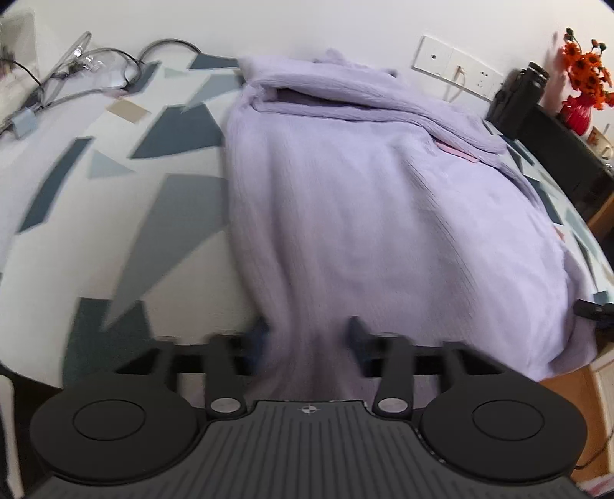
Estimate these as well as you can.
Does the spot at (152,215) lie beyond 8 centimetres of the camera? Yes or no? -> Yes
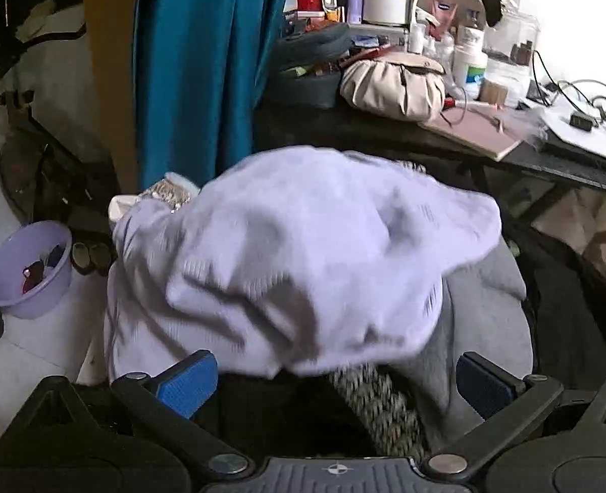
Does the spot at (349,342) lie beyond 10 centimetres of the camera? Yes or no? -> Yes
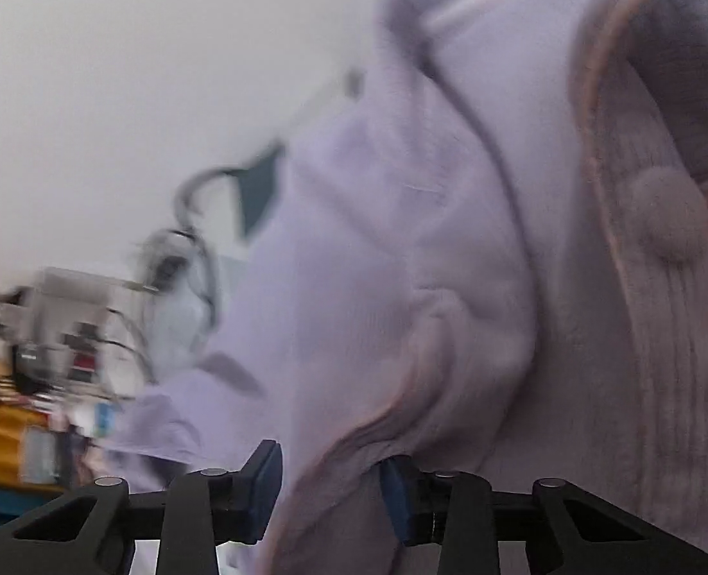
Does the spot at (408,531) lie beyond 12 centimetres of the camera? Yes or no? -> No
